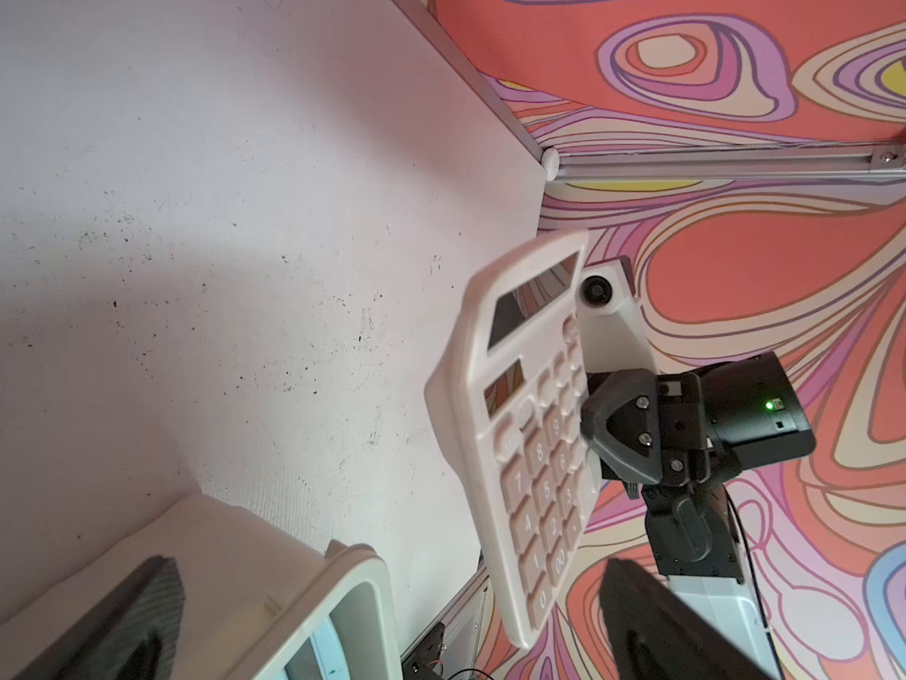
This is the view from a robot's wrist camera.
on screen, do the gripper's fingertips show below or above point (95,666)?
above
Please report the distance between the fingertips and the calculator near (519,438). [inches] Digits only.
3.3
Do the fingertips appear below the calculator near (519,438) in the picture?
yes
